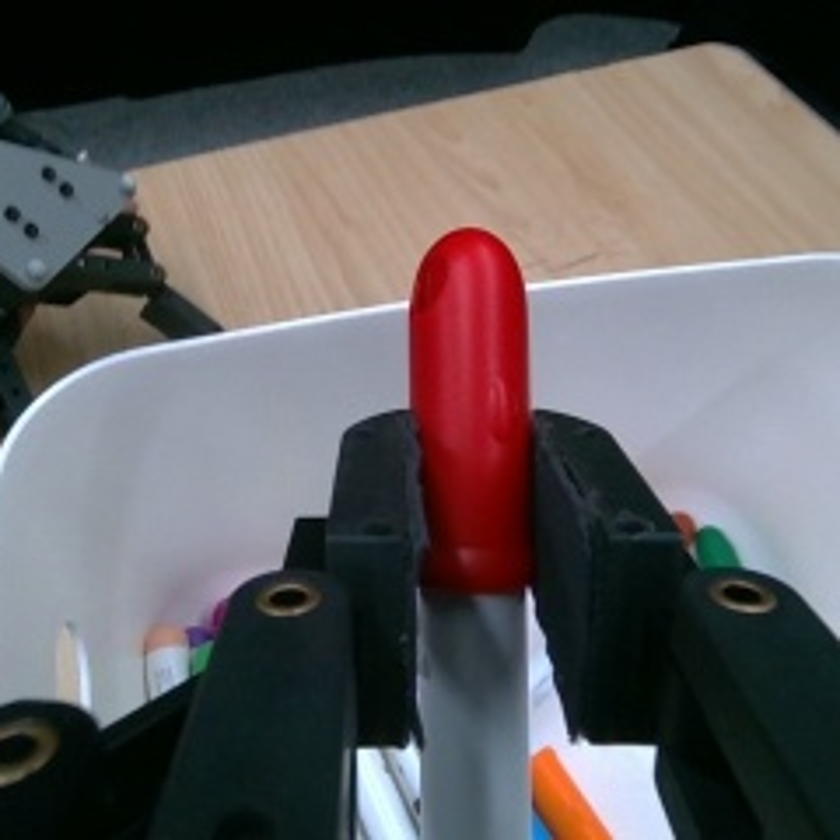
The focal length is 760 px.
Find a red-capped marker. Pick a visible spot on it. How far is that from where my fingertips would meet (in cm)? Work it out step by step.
Where the fingertips would meet: at (468, 464), depth: about 11.2 cm
Red-capped marker: at (467, 306), depth: about 10.1 cm
Forward = object depth - fingertip depth = 10.1 - 11.2 = -1.1 cm
Right of the fingertips: about -0.1 cm
Down from the fingertips: about -2.2 cm
Straight-line distance = sqrt(forward^2 + right^2 + down^2) = sqrt((-1.1)^2 + (-0.1)^2 + (-2.2)^2) = 2.5 cm
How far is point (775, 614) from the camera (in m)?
0.07
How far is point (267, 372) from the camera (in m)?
0.20
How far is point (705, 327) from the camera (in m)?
0.23
